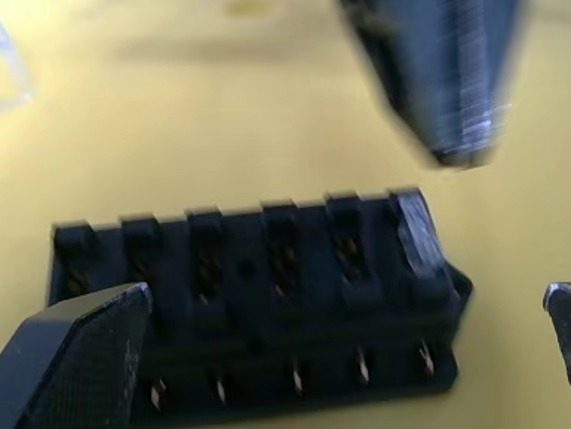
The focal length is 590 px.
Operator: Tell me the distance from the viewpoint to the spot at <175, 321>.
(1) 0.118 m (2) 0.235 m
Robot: (1)
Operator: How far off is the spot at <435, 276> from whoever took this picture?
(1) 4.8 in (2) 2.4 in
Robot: (1)
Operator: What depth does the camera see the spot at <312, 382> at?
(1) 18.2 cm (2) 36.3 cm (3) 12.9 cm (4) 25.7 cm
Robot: (3)
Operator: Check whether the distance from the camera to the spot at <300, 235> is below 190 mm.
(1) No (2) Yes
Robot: (2)
